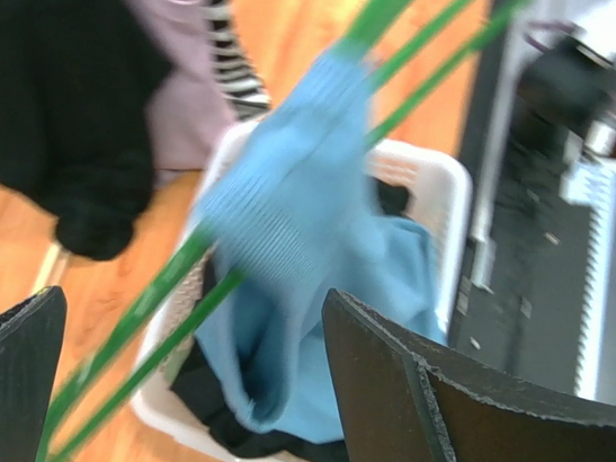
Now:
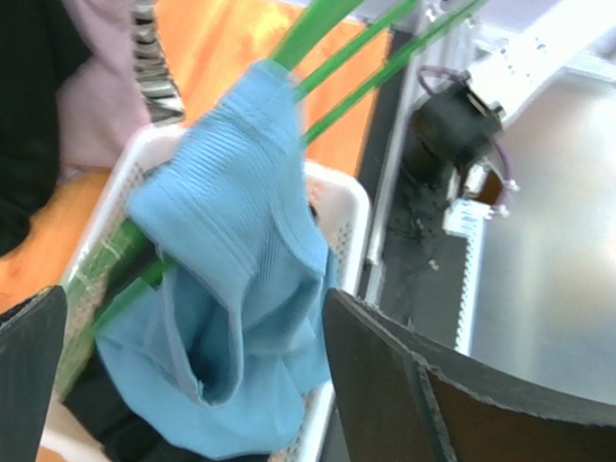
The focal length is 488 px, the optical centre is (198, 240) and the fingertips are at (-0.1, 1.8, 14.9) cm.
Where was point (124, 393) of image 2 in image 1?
[224, 380]
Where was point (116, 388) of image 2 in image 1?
[216, 375]
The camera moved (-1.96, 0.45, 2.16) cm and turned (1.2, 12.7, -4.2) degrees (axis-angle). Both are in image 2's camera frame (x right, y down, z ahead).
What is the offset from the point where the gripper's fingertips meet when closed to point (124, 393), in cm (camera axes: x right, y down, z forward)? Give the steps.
Match in image 1: (224, 380)
Lens distortion: small
Corrected for the turn = (224, 380) rotated by (-1.2, -12.7, 4.2) degrees = (104, 391)
Disparity in x = 104 - 124 = -20 px
Pixels from centre = 104 - 198 = -94 px
Depth = (focal length * move right - pixels from centre * move ahead) / disparity = (488 * (-1.96) - (-94) * 2.16) / (-20) = (-956.48 - (-203.04)) / (-20) = -753.44 / (-20) = 37.7 cm
Right of the camera = (x - centre x) * depth / focal length = (124 - 198) * 37.7 / 488 = -5.7 cm
Down from the camera = (y - centre y) * depth / focal length = (393 - 240) * 37.7 / 488 = 11.8 cm
Offset = (right, down, depth) - fingertips = (-5.7, 11.8, 37.7) - (-0.1, 1.8, 14.9) = (-5.6, 10.0, 22.8) cm
Between the fingers? no
